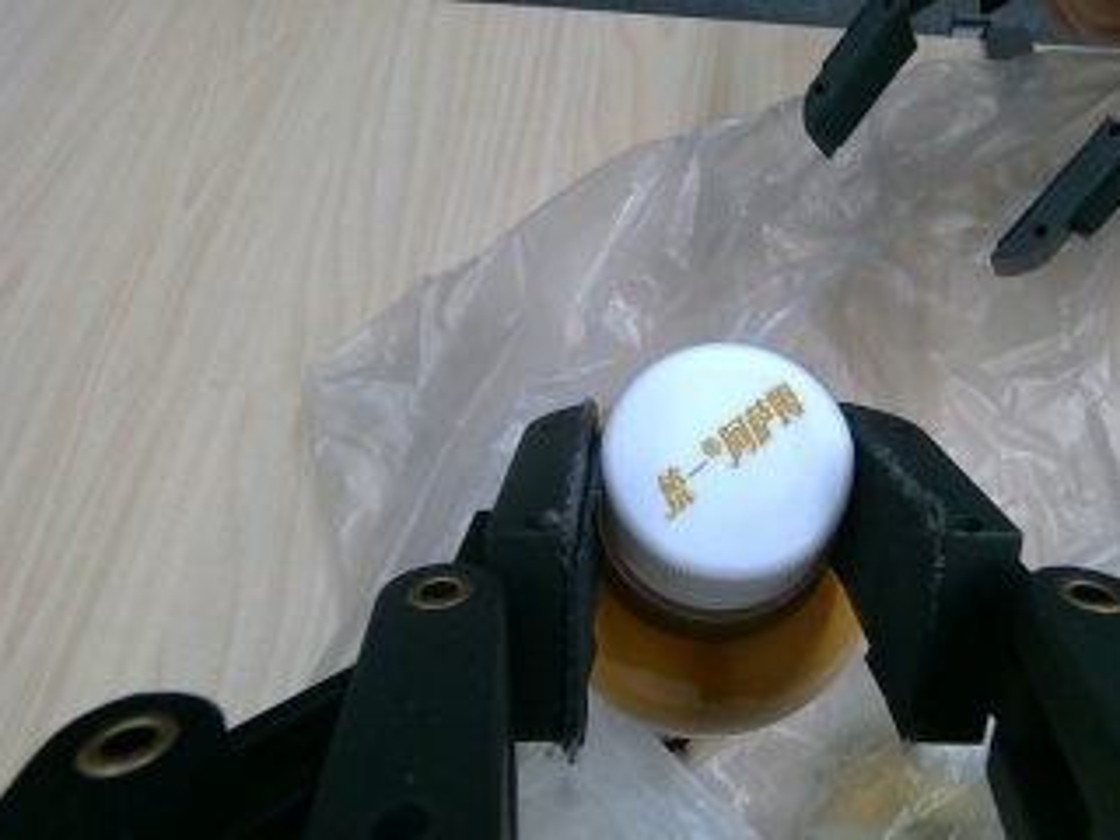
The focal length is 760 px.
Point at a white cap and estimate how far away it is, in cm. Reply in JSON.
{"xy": [719, 537], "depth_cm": 8.4}
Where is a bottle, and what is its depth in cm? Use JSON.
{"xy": [726, 621], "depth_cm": 9.0}
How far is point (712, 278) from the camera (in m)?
0.283
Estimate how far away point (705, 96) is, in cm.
33.5
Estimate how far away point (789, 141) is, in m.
0.288
